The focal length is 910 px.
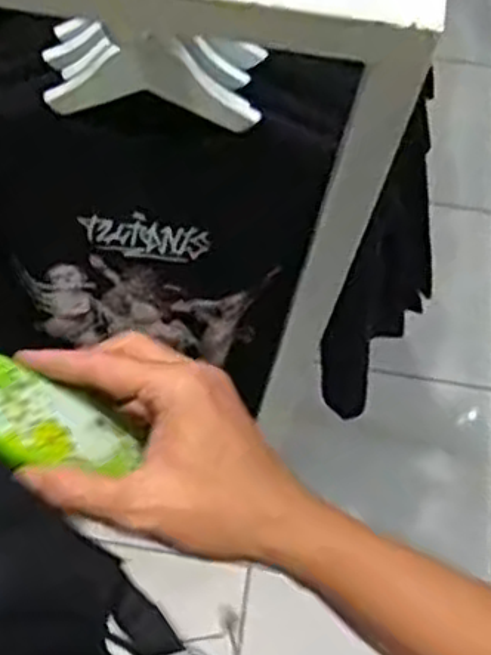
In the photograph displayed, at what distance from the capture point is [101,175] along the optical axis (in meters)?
0.883

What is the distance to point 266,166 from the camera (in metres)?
0.860

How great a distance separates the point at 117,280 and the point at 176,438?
0.541 metres

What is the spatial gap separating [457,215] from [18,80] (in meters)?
1.123

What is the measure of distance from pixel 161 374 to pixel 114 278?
53.0 cm

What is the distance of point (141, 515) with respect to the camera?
399 mm

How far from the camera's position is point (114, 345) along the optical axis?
17.37 inches

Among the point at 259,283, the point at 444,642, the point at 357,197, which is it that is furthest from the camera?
the point at 259,283

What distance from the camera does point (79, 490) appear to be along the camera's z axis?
404 millimetres

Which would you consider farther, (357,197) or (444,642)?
(357,197)

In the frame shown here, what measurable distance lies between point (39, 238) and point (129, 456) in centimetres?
52.7

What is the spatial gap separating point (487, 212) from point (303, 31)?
133.7 centimetres

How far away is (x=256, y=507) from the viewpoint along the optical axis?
0.400m

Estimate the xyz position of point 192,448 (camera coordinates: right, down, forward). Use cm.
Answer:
(-2.4, 5.5, 40.5)

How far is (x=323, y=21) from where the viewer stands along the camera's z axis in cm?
56.5

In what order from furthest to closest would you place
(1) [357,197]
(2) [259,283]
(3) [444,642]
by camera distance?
1. (2) [259,283]
2. (1) [357,197]
3. (3) [444,642]

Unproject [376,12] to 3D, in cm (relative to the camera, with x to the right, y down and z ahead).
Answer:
(7.4, -18.1, 55.5)

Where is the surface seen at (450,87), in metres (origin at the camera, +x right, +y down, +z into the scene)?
(0.399, -0.470, 1.901)

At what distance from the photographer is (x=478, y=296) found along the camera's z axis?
5.758 feet

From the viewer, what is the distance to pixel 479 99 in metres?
1.924

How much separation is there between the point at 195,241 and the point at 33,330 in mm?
227

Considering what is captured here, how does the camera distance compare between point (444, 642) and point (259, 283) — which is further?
point (259, 283)
